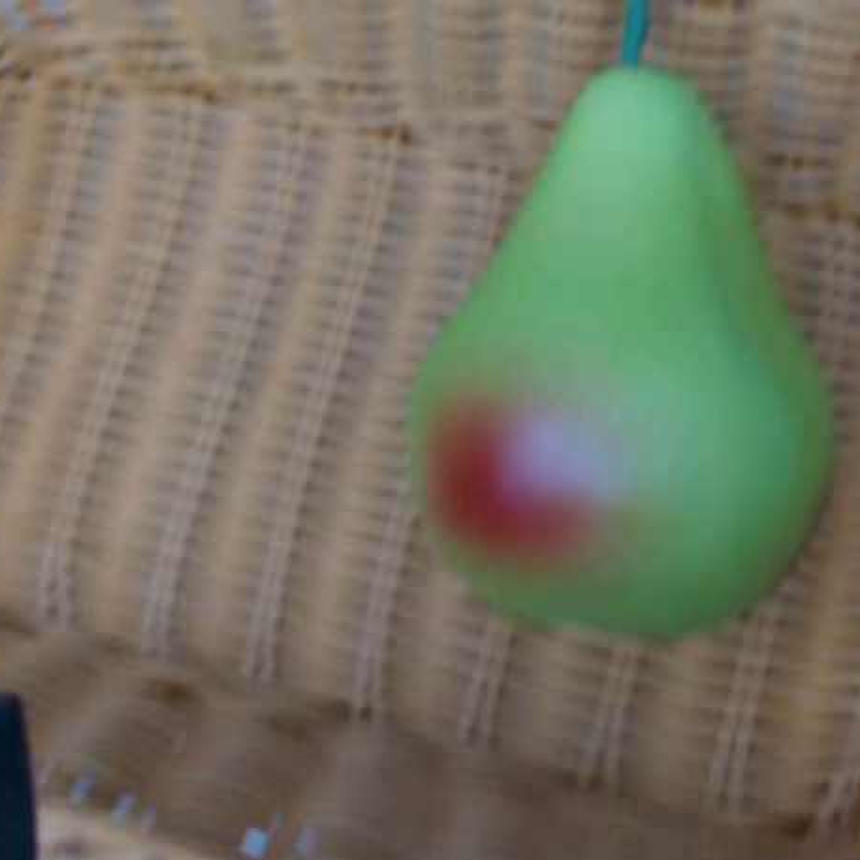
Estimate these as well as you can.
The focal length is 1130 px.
(1) How far does the hand have to reach forward to get level with the light tan basket located at [170, 239], in cm? Tell me briefly.
Solution: 15.9 centimetres from the fingertips.
(2) If I wanted my jaws lined up with the light tan basket located at [170, 239], how far would I slide sideways, in cm? Reply in plain English.
Solution: Roughly 6.2 centimetres to the left for the light tan basket located at [170, 239].
(3) Tell me the sideways offset of the pear located at [621, 413] relative to the end effector. In cm, please. Tell me briefly.
Solution: Something like 2.5 centimetres to the right.
(4) Give the up/down error between the gripper's forward axis and the light tan basket located at [170, 239], measured in the wrist camera view. In cm, please. Answer in a sentence.
Solution: Moving 2.2 centimetres up aligns it.
(5) How far is it, along the gripper's heading, from the fingertips to the pear located at [621, 413], in cm? Tell me briefly.
Solution: Around 6.4 centimetres to go.
(6) in my own camera frame should I move up or down so I'm pointing straight at the pear located at [621, 413]
Tell me briefly.
Solution: Up in the wrist-cam view.
